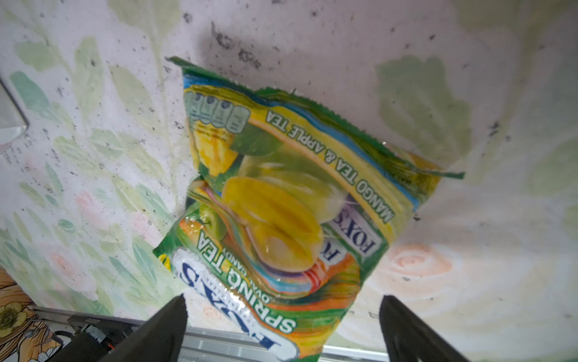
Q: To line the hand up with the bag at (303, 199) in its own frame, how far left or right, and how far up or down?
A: 10 millimeters right; 47 millimeters up.
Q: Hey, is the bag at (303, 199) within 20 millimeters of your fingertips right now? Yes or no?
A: No.
